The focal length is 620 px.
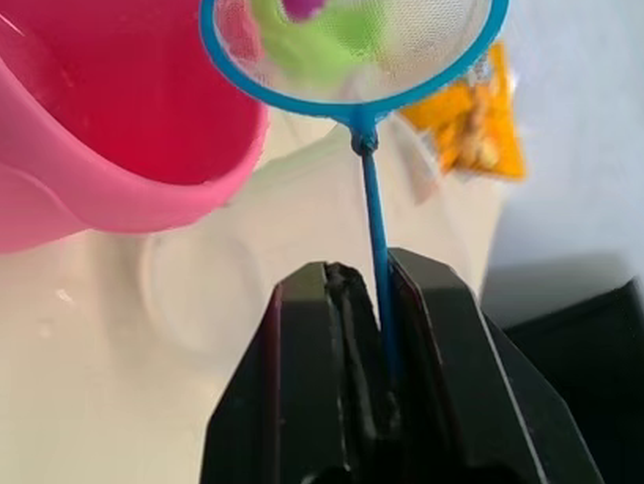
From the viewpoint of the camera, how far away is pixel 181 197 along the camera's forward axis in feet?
0.554

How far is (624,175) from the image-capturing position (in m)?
0.803

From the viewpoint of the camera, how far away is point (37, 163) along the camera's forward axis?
146mm

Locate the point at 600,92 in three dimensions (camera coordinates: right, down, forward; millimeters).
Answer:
(341, -183, 762)

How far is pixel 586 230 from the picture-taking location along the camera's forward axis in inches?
33.59

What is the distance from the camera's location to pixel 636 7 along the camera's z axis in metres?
0.700

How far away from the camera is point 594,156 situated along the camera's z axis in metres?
0.803

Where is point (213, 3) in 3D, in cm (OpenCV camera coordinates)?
(-2.9, -6.2, 16.2)

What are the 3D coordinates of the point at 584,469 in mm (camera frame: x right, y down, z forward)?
(26, 22, 60)

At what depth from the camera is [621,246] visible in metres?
0.849

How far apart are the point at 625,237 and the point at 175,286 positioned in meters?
0.739

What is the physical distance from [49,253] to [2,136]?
0.353ft

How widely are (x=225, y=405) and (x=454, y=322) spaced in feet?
0.088

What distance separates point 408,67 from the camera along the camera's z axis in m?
0.157

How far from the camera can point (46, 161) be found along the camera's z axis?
5.74 inches
